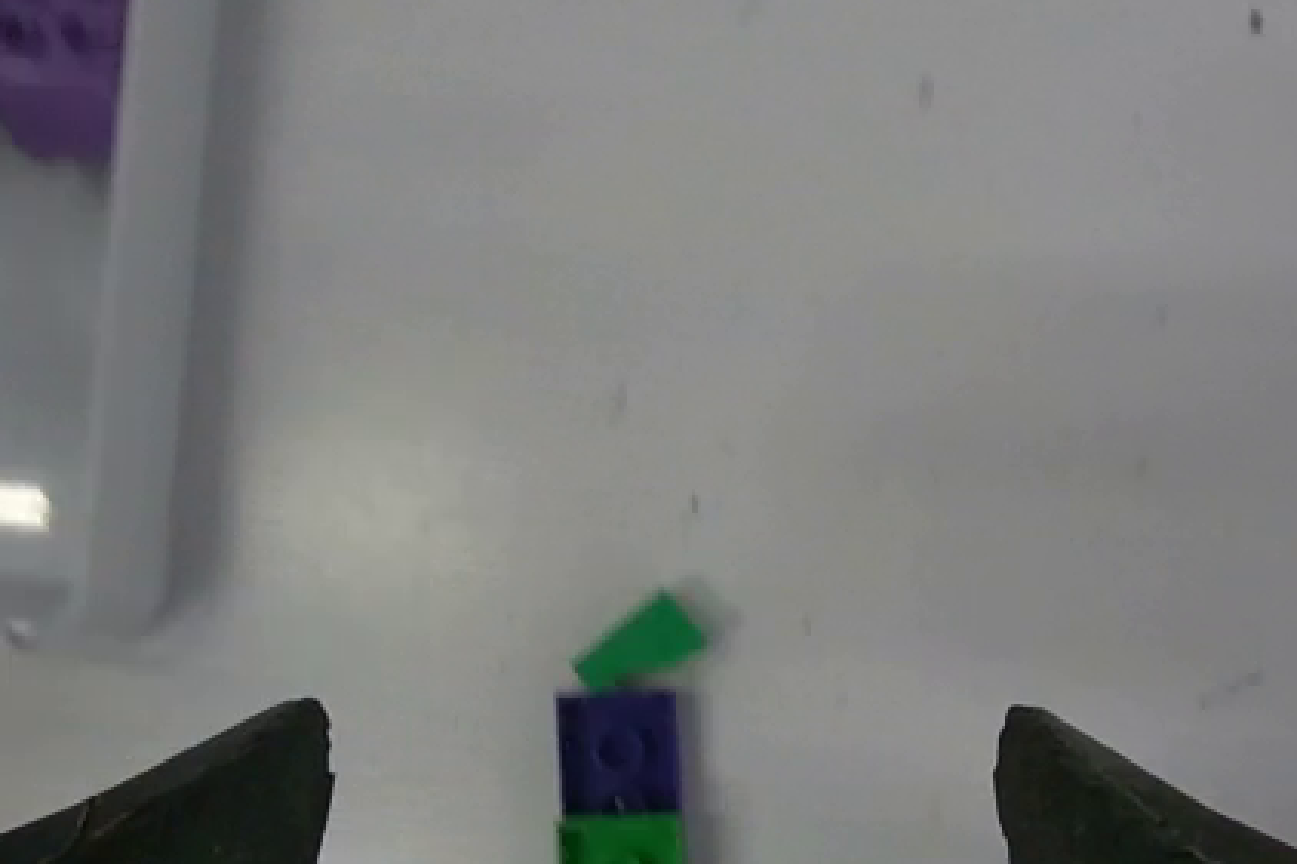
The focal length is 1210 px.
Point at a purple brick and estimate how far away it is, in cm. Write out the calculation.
Location: (619, 739)
Edge pixels: (559, 755), (682, 749)
Apparent span = √((682 - 559)² + (755 - 749)²) = 123 px
Physical span ≈ 3.2 cm
Depth = focal length · physical span / apparent span = 1210 · 3.2 / 123 = 31.5 cm
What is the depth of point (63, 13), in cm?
29.8
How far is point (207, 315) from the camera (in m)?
0.336
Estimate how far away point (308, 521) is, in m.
0.333
